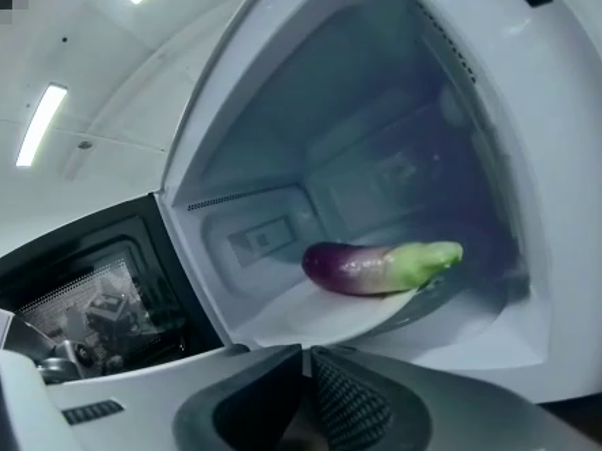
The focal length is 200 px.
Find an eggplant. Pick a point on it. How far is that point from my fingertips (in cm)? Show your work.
Where the fingertips would meet: at (294, 340), depth ≈ 10.7 cm
Eggplant: at (352, 269), depth ≈ 15.7 cm
Forward = object depth - fingertip depth = 15.7 - 10.7 = 5.0 cm
Right of the fingertips ≈ 4.2 cm
Down from the fingertips ≈ -3.3 cm
Straight-line distance = √(forward² + right² + down²) = √(5.0² + 4.2² + (-3.3)²) = 7.3 cm
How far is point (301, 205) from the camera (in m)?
0.40
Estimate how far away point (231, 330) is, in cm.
23.5
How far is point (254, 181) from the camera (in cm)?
28.6
